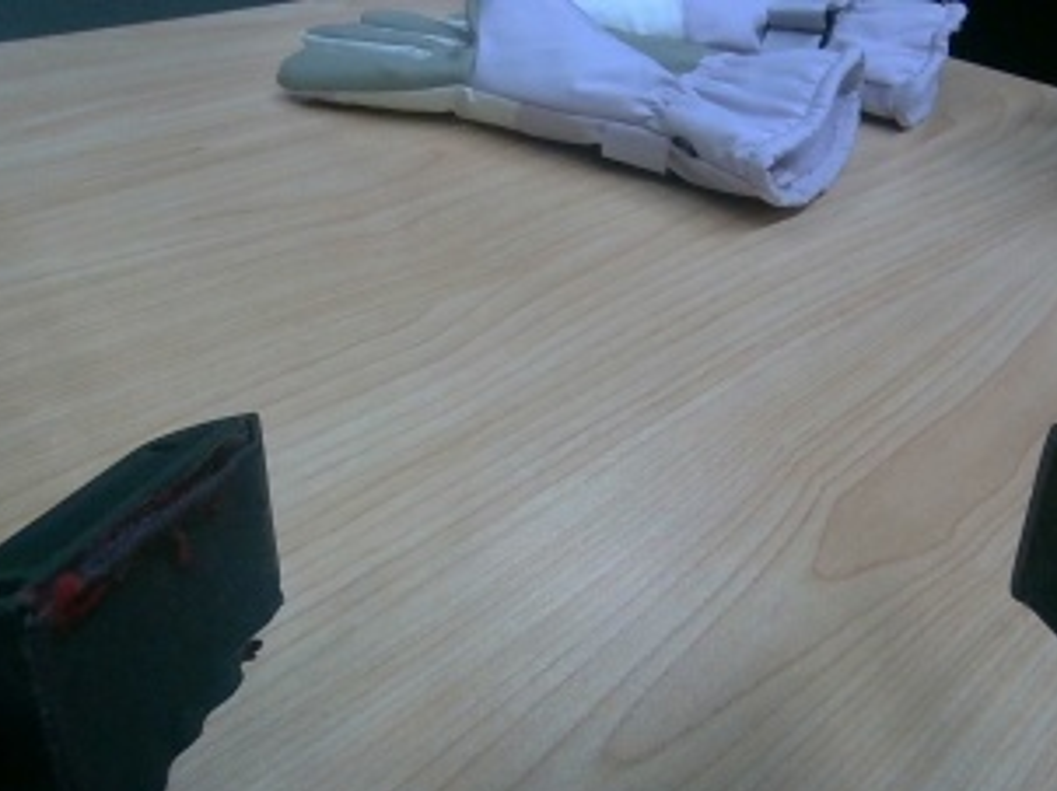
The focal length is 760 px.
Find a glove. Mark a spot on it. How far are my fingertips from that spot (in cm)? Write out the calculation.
Where the fingertips would meet: pixel (639, 470), depth ≈ 11.4 cm
Glove: pixel (736, 120), depth ≈ 26.2 cm
Ahead = object depth - fingertip depth = 26.2 - 11.4 = 14.8 cm
Right of the fingertips ≈ 4.7 cm
Down from the fingertips ≈ -11.1 cm
Straight-line distance = √(ahead² + right² + down²) = √(14.8² + 4.7² + (-11.1)²) = 19.1 cm
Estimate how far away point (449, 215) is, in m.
0.268
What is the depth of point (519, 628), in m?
0.144
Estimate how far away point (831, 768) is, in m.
0.126
